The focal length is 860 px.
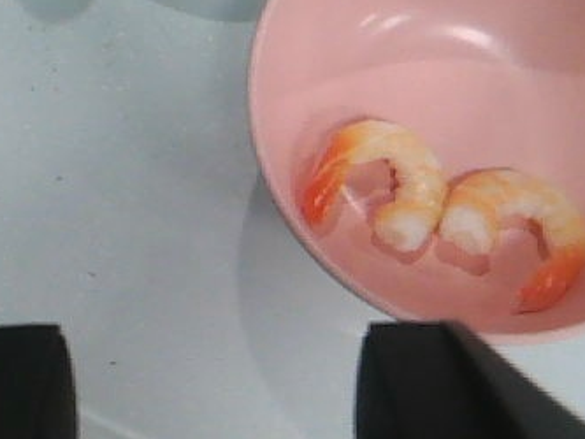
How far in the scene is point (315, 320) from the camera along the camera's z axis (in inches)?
11.16

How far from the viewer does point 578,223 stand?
27.5 cm

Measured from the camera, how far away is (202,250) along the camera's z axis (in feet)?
0.927

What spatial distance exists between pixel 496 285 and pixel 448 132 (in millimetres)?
53

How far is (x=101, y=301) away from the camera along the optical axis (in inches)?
10.85

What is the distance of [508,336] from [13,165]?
0.162 meters

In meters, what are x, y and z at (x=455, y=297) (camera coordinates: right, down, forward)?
(0.049, 0.023, 0.270)

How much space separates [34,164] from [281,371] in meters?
0.106

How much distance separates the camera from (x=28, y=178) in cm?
27.9

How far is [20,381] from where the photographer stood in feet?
0.308

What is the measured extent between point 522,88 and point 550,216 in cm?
4.6

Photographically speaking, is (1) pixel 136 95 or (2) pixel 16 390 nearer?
(2) pixel 16 390

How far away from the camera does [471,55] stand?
0.296 metres

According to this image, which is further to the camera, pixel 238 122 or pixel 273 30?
pixel 238 122

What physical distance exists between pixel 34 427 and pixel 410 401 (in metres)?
0.040

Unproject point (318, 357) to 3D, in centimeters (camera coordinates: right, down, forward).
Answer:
(0.8, 4.4, 28.1)

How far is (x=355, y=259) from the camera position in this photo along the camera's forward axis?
0.274 m

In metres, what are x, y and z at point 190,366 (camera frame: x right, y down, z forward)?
(-0.033, 0.047, 0.276)

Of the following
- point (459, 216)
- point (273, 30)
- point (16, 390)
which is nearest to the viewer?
point (16, 390)

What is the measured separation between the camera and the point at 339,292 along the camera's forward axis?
286 millimetres

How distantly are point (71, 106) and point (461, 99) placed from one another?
13.2 cm

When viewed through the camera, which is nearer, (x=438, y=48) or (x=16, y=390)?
(x=16, y=390)

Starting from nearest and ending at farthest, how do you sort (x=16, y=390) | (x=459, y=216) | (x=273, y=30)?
1. (x=16, y=390)
2. (x=273, y=30)
3. (x=459, y=216)
